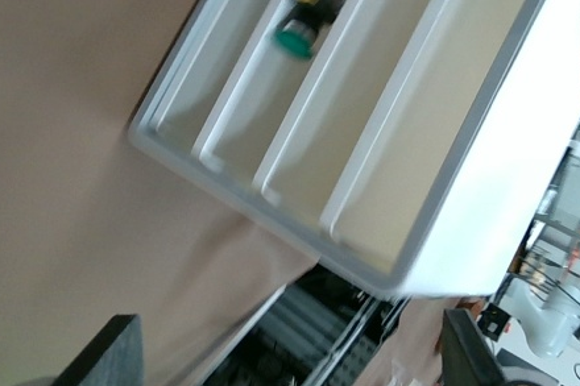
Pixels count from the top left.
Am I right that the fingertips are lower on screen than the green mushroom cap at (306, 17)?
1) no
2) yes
2) yes
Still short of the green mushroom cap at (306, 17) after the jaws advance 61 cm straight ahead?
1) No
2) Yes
1) No
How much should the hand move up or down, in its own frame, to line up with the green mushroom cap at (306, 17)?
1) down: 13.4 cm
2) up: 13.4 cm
2) up: 13.4 cm
